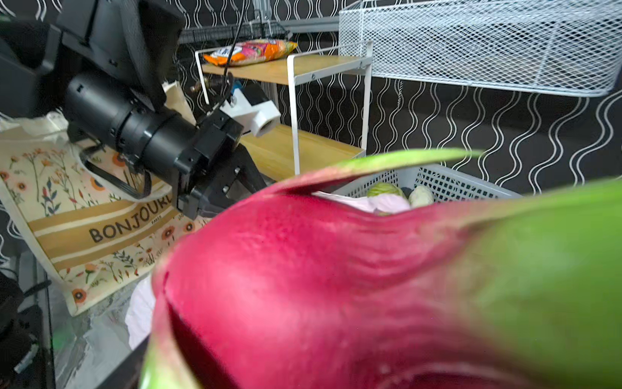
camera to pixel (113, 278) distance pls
About 45.8cm from the camera.

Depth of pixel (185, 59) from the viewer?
The depth is 64.4cm.

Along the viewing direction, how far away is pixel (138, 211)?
I'd say 43.5cm.

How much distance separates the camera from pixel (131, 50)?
About 16.3cm.

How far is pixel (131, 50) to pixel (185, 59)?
Somewhere around 58.3cm.

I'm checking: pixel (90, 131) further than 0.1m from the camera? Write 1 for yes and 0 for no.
1

